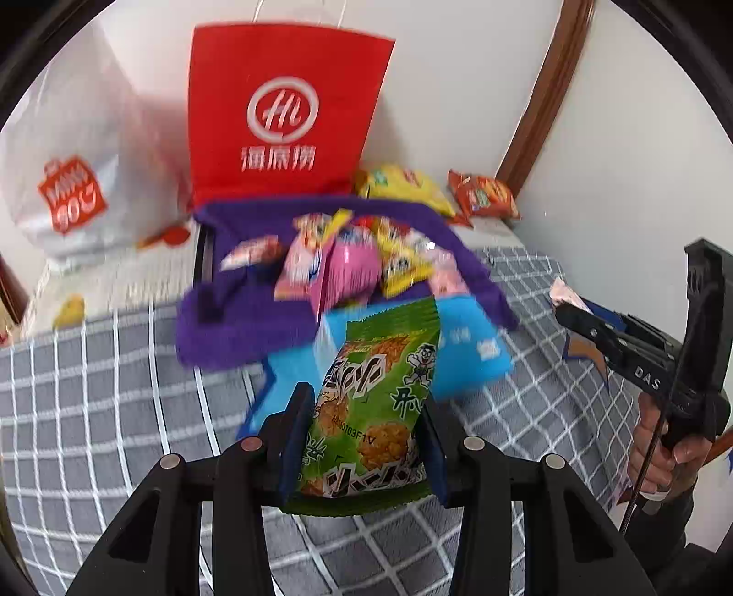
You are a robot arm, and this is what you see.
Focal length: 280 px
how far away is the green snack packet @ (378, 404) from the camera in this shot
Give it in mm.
Its depth is about 87 mm.

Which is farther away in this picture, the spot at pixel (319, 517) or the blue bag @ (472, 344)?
Probably the blue bag @ (472, 344).

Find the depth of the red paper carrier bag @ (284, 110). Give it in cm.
That's 25.5 cm.

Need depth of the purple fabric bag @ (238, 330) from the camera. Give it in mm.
Close to 204 mm.

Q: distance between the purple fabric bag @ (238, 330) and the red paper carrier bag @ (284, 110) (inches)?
Estimated: 10.1 in.

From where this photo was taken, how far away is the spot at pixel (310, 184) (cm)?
Looks like 35.0 cm.

